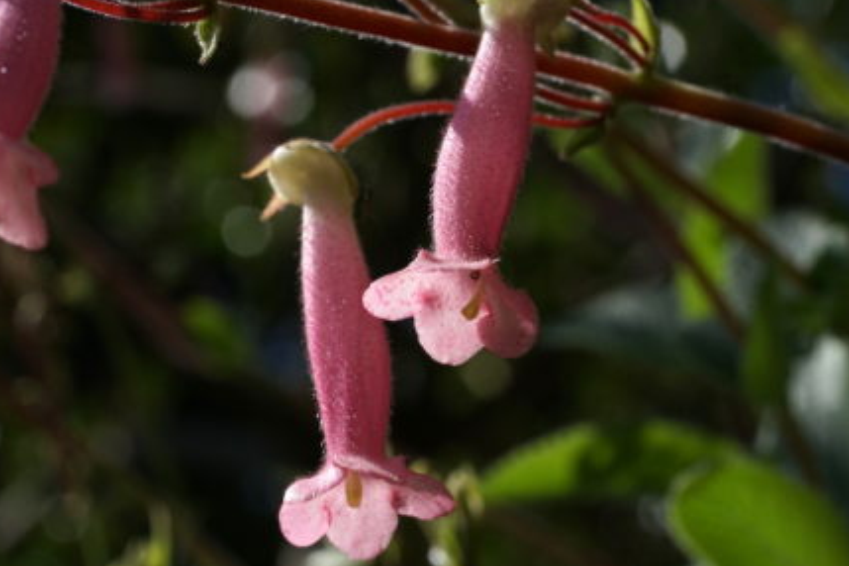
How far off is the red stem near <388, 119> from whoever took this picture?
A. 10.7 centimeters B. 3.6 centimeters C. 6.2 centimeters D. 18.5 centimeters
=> D
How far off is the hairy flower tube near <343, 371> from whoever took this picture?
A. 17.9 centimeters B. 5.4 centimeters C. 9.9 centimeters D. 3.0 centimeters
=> A
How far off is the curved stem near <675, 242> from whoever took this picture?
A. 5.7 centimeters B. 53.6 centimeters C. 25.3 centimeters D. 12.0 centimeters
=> C
